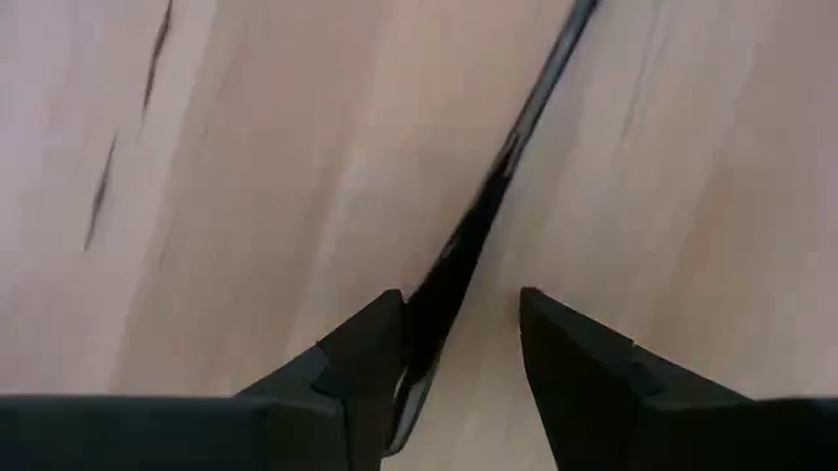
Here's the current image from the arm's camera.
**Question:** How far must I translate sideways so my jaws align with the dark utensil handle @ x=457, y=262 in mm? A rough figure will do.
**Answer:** 2 mm left

